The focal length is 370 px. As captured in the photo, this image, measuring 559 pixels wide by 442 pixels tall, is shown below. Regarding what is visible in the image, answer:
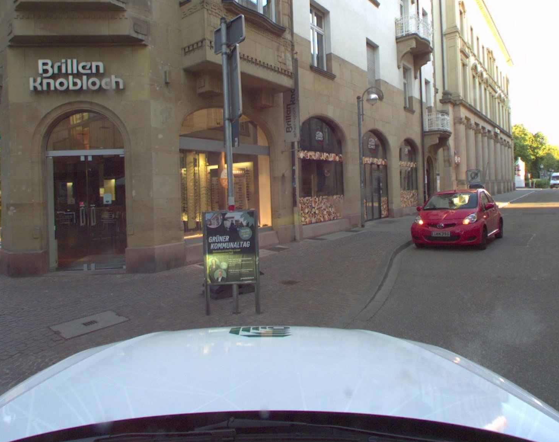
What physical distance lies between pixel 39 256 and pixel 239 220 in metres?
4.33

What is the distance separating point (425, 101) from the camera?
20.1 metres

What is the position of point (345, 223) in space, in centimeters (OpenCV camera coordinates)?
(223, 3, 1286)

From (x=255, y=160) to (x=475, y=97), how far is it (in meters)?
29.2

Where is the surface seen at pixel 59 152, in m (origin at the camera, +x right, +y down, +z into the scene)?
(-4.16, -1.27, 6.64)

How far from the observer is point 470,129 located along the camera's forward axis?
29.8m

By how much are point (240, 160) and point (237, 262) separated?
6.46 meters

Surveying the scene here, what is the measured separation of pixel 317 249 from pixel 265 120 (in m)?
3.46

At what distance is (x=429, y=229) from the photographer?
30.2 ft

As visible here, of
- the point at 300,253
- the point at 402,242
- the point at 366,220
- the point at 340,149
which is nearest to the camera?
the point at 300,253

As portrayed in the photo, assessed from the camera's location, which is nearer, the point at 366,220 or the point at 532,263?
the point at 532,263

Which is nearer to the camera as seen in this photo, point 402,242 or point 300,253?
point 300,253

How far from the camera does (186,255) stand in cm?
746

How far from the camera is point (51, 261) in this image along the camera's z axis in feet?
23.1

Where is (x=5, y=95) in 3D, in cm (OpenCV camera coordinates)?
(-517, -233, 644)

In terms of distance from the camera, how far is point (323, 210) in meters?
12.2

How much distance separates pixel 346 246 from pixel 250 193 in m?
3.33

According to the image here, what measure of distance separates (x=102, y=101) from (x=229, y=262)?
13.6ft

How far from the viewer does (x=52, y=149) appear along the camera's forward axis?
7063 mm

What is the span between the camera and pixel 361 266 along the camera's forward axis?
6.95m

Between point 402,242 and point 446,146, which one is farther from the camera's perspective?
point 446,146

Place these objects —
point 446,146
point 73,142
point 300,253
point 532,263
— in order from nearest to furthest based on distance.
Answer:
point 532,263 < point 300,253 < point 73,142 < point 446,146

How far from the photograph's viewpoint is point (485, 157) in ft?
116
